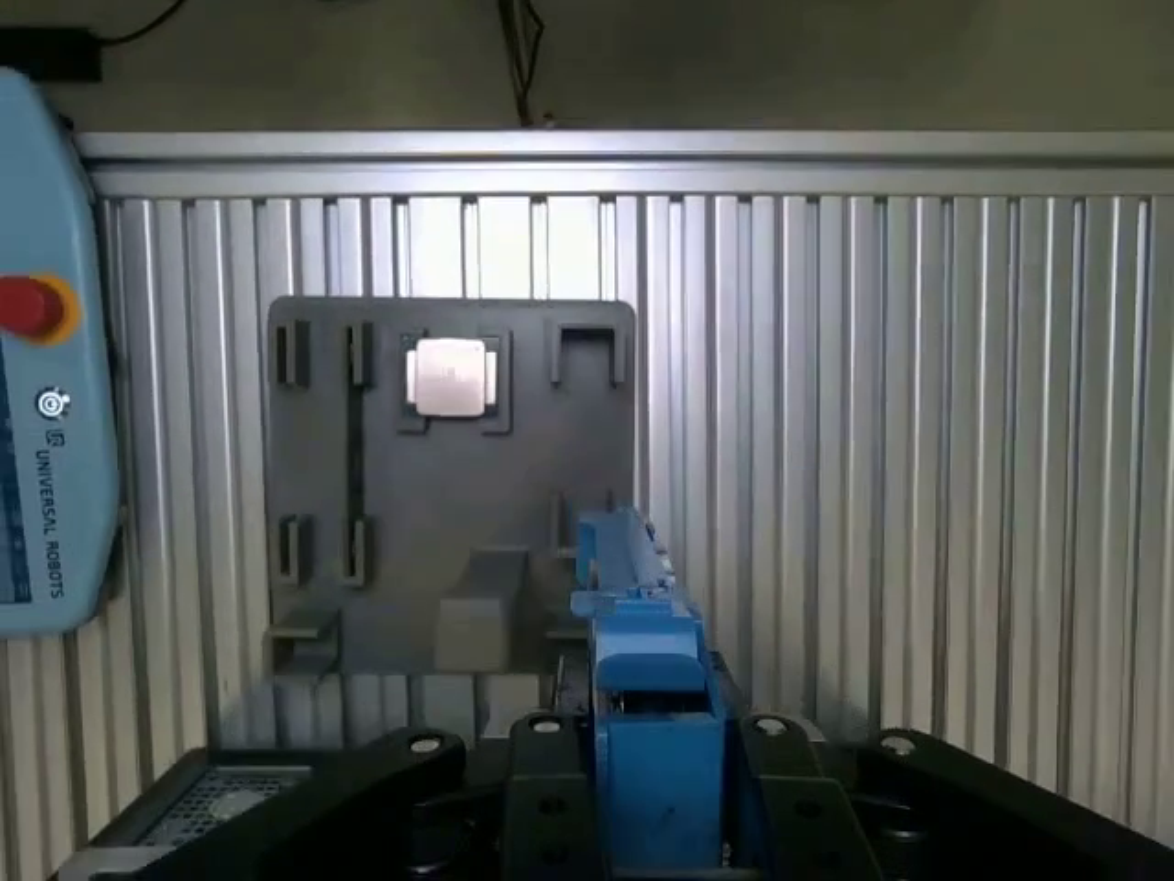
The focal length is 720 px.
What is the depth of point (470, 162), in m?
0.41
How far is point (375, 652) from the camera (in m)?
0.42
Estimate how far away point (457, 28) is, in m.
1.20
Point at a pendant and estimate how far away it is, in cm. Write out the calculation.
Pixel: (41, 423)
Edges: (60, 120), (60, 634)
Apparent size = 634 - 120 = 514 px
Actual size ≈ 27.4 cm
Depth = focal length * actual size / apparent size = 720 * 27.4 / 514 = 38.4 cm
